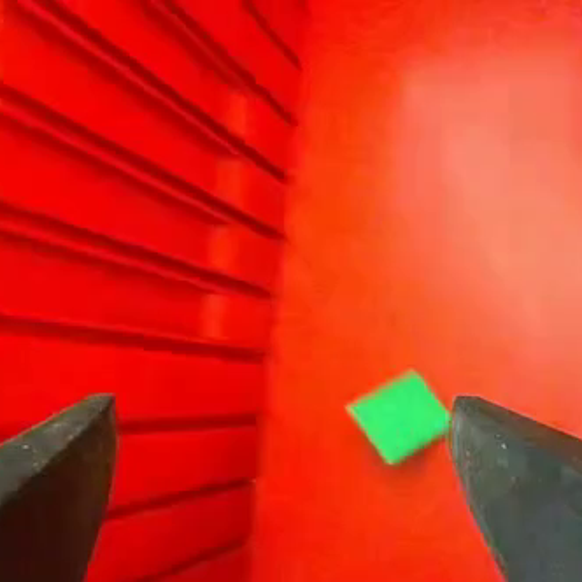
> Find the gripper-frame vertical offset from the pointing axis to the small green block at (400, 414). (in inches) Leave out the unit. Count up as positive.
-2.9
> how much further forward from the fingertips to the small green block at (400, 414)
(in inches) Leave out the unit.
5.3
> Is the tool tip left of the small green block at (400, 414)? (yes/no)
yes
